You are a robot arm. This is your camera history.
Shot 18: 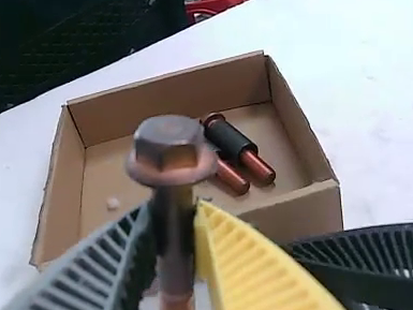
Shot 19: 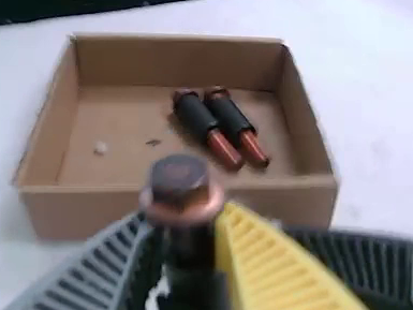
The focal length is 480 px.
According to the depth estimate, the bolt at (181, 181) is 4.5 in from the camera.
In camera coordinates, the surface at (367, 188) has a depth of 12.5 in.
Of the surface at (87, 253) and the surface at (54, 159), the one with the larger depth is the surface at (54, 159).
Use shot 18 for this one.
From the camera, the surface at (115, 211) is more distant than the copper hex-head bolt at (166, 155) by 11.0 in.
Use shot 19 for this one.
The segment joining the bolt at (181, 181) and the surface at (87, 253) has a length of 1.1 in.
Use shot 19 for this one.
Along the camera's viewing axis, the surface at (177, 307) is 5.5 in out.
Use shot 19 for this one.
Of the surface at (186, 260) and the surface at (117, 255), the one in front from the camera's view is the surface at (117, 255).
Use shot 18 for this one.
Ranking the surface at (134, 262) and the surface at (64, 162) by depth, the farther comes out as the surface at (64, 162).
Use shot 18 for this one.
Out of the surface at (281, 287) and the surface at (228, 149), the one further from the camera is the surface at (228, 149).
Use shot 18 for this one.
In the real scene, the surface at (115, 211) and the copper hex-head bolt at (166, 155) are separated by 11.4 in, point to point.
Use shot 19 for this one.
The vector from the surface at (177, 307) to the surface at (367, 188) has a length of 8.3 in.
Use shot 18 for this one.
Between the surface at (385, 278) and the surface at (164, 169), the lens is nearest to the surface at (164, 169).
